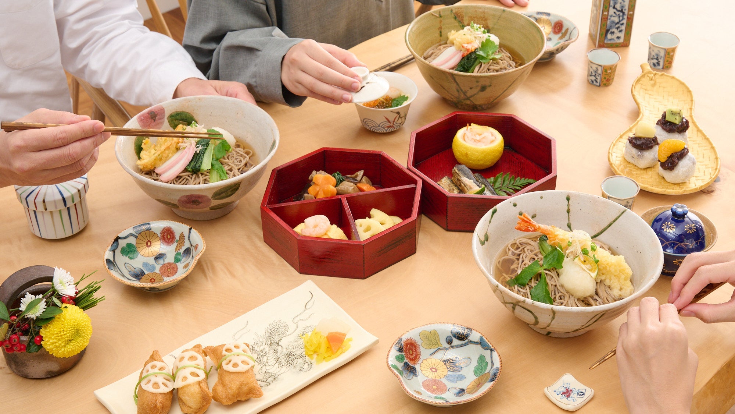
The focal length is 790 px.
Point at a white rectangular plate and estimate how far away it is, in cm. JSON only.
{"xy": [266, 347], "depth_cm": 77.6}
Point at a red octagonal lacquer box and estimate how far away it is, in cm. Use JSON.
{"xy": [342, 214], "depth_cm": 89.2}
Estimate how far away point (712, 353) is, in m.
0.76
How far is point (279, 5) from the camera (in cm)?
118.6
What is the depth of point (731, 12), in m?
1.31
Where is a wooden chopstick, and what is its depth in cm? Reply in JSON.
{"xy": [695, 299], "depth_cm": 76.0}
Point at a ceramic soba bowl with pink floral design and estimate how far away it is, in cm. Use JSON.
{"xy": [208, 117], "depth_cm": 98.0}
